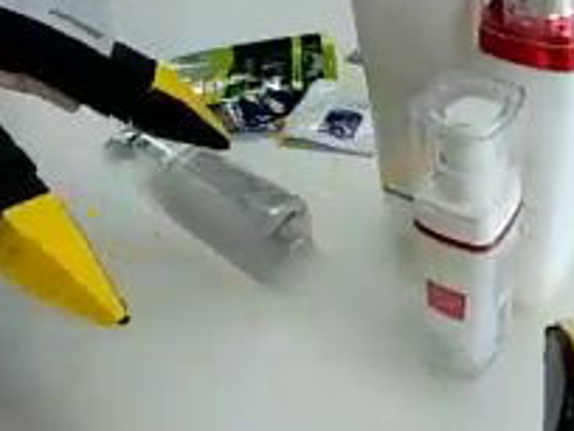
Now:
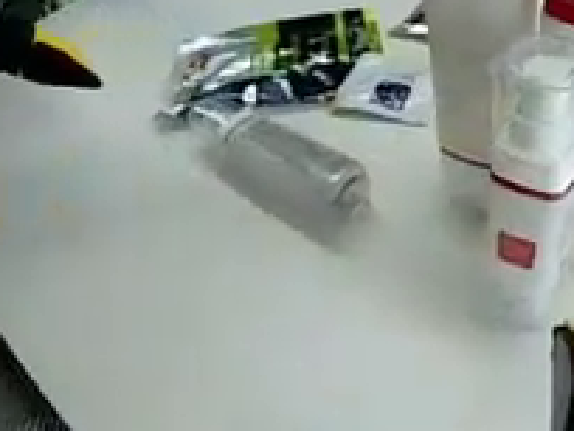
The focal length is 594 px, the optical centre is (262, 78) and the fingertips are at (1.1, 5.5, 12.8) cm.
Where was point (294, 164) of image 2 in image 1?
[233, 197]
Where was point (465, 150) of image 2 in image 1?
[406, 188]
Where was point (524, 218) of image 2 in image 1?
[455, 268]
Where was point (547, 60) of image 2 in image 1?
[475, 102]
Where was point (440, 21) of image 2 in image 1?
[374, 54]
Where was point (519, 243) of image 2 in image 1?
[449, 294]
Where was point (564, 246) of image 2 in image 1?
[501, 293]
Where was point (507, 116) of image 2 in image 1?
[431, 166]
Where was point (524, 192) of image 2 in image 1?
[451, 244]
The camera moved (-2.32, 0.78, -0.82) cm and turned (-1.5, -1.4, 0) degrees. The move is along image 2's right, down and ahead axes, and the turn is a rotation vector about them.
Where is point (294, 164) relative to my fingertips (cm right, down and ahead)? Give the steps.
Same point in image 1: (233, 197)
Lens distortion: small
With the camera's turn undone = (233, 197) rotated by (1.5, 1.4, 0) degrees = (248, 181)
Parallax in x = 248 − 294 = -46 px
Pixels from centre = 248 − 262 = -14 px
Depth = (focal length × move right − pixels from centre × move ahead) / parallax = (594 × (-2.32) − (-14) × (-0.82)) / (-46) = (-1378.08 − 11.48) / (-46) = -1389.56 / (-46) = 30.2 cm
Right of the camera = (x − centre x) × depth / focal length = (294 − 262) × 30.2 / 594 = 1.6 cm
Down from the camera = (y − centre y) × depth / focal length = (164 − 78) × 30.2 / 594 = 4.4 cm
From the fingertips = (right, down, depth) − fingertips = (1.6, 4.4, 30.2) − (1.1, 5.5, 12.8) = (0.5, -1.1, 17.4) cm
Would the fingertips close on that exact spot? no
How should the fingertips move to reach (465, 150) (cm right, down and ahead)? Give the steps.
Same point in image 1: (406, 188)
Lens distortion: too large to triangulate
Estimated depth ≈ 25.5 cm
Right of the camera ≈ 9.1 cm
Down from the camera ≈ 3.3 cm
From the fingertips = (right, down, depth) − fingertips = (9.1, 3.3, 25.5) − (1.1, 5.5, 12.8) = (8.0, -2.2, 12.7) cm
Would the fingertips close on that exact spot? no
